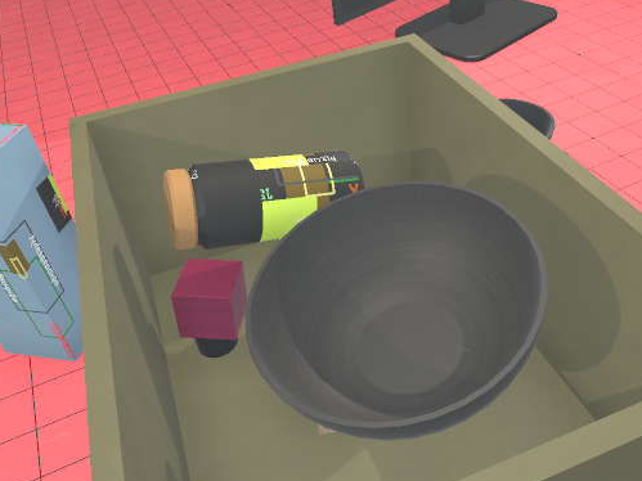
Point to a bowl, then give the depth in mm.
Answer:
[398,309], 412 mm

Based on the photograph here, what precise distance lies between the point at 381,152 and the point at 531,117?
149mm

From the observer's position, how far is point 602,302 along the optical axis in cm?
37.4

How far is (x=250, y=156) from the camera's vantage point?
0.556m

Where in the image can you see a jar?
(252, 197)

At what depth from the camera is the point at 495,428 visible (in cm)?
43.0

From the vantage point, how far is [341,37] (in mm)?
983

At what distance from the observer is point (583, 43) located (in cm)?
87.5

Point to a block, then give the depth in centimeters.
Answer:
(210, 299), 45.9 centimeters

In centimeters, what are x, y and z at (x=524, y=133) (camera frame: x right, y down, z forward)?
(13.6, -7.2, 40.8)

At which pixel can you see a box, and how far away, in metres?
[10,238], 0.451 metres

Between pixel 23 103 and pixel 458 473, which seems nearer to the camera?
pixel 458 473

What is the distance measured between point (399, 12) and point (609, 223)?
78.9 centimetres

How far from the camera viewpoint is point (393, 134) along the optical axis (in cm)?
59.2

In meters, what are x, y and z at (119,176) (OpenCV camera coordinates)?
(-0.168, -0.053, 0.527)

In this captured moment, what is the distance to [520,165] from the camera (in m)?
0.419

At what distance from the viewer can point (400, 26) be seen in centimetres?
96.7

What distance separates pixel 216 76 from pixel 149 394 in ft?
2.107

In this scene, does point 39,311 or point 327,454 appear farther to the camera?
point 39,311

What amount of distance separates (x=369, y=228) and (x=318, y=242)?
3.7 centimetres
